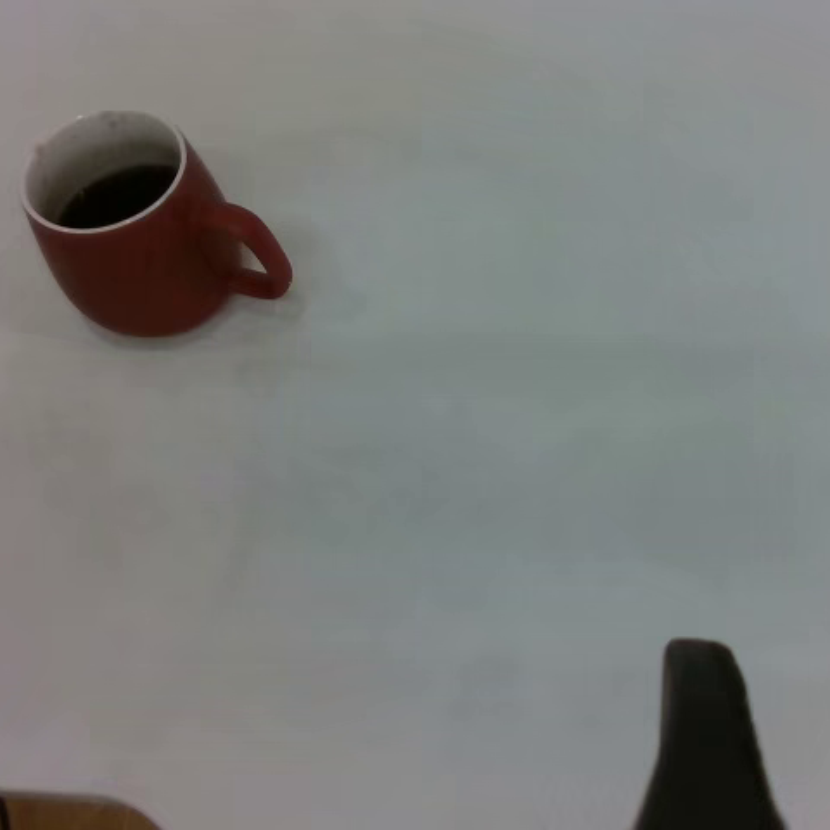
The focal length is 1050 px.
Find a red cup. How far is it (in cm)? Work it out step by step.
Location: (146, 251)
Opposite edges: (71, 302), (210, 174)
Span in the image = √((210 − 71)² + (302 − 174)²) = 189 px
Actual span ≈ 9.7 cm
Depth = focal length × actual span ÷ span in the image = 1050 × 9.7 ÷ 189 = 53.9 cm
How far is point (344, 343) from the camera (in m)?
0.566
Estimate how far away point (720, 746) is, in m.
0.100
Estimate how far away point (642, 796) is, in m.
0.451
